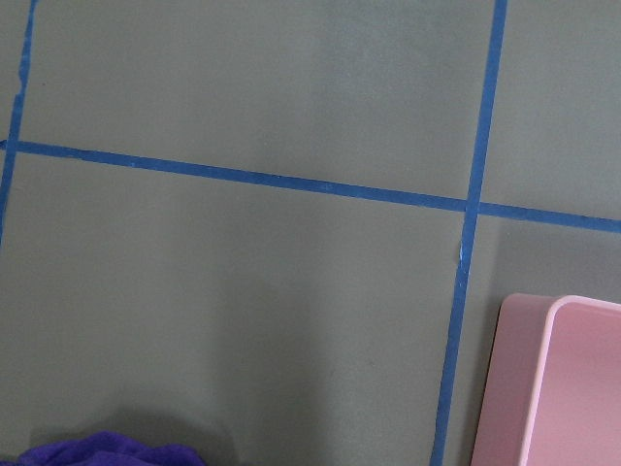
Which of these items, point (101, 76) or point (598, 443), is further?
point (101, 76)

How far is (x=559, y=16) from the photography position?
0.364 metres

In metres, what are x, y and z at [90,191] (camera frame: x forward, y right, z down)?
(0.388, -0.191, -0.034)

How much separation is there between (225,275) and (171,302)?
5.2cm

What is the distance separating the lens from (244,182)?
1.242ft

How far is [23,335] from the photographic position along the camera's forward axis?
15.32 inches

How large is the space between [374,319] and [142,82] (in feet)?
0.927

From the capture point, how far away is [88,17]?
39.2 cm

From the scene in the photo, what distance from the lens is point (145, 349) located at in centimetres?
38.1

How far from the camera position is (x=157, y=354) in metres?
0.380

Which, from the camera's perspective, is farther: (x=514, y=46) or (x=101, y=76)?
(x=101, y=76)

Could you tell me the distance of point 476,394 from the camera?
1.188 ft

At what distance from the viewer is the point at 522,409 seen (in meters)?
0.273

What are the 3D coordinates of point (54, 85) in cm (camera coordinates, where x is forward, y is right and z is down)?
(39.2, -22.5, -12.8)

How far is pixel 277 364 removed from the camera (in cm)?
37.3

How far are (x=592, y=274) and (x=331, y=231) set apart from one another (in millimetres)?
211

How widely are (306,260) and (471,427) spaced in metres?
0.189

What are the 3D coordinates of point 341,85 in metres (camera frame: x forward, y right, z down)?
(0.375, 0.024, -0.122)

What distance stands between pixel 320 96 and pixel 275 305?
17.9cm
